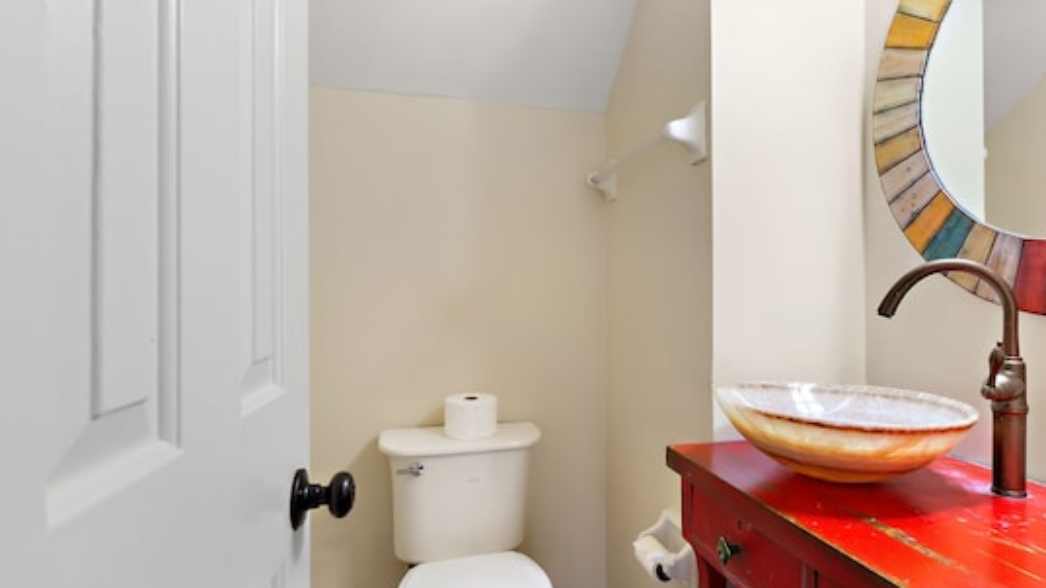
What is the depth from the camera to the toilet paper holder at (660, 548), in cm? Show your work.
Opposite edges: (664, 509), (664, 583)
True size parallel to the image plane ≈ 16.6 cm
Apparent size = 583 - 509 = 74 px
Focal length ≈ 560 px
Distance from the camera = focal length * true size / apparent size = 560 * 16.6 / 74 = 125.6 cm
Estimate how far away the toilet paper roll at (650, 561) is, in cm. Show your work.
Opposite edges: (635, 540), (672, 579)
True size parallel to the image plane ≈ 12.1 cm
Apparent size = sqrt((672 - 635)^2 + (579 - 540)^2) = 54 px
Distance from the camera = focal length * true size / apparent size = 560 * 12.1 / 54 = 125.5 cm
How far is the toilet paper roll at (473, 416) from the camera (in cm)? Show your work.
Opposite edges: (443, 416), (497, 416)
True size parallel to the image plane ≈ 15.5 cm
Apparent size = 497 - 443 = 54 px
Distance from the camera = focal length * true size / apparent size = 560 * 15.5 / 54 = 160.7 cm
